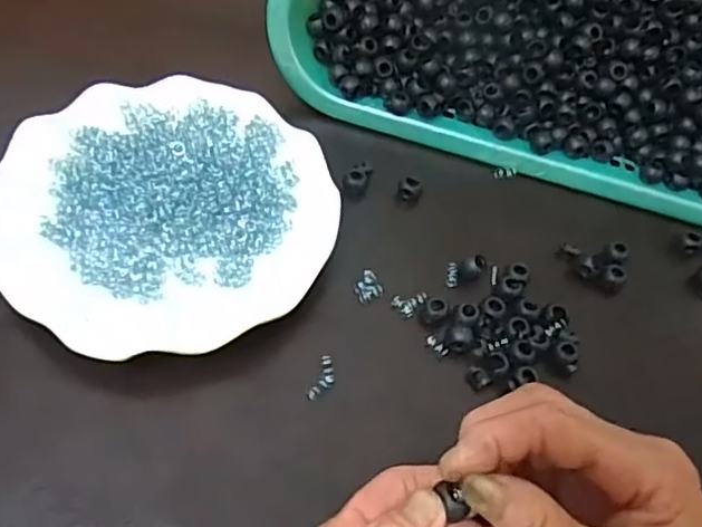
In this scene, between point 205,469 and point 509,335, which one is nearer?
point 205,469

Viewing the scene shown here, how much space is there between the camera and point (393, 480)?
0.270 meters

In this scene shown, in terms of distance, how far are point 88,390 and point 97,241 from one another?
0.274ft

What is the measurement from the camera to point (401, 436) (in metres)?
0.325

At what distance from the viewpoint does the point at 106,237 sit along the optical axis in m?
0.355

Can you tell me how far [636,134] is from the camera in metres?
0.433

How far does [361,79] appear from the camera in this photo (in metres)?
0.431

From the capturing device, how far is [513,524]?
0.770 ft

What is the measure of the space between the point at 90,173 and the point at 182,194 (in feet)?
0.178

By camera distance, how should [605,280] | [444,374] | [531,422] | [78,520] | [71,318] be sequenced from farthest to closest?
1. [605,280]
2. [444,374]
3. [71,318]
4. [78,520]
5. [531,422]

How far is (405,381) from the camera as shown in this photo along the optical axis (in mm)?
344

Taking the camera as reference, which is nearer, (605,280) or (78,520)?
(78,520)

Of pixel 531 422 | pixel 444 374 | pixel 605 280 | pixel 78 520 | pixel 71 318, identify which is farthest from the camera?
pixel 605 280

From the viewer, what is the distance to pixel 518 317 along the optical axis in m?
0.367

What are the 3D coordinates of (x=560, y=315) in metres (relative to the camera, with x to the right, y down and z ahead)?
(0.120, 0.030, 0.370)

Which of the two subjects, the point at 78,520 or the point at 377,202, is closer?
the point at 78,520

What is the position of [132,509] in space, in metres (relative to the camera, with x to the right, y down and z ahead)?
(-0.098, 0.110, 0.292)

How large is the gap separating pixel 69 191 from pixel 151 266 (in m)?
0.065

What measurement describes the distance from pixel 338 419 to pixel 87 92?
247 millimetres

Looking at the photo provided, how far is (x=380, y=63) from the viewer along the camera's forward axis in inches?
17.15

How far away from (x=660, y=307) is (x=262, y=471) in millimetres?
266

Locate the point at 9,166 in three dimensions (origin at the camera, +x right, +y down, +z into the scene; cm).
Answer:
(-18.7, -5.3, 35.7)

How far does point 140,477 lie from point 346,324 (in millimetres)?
128
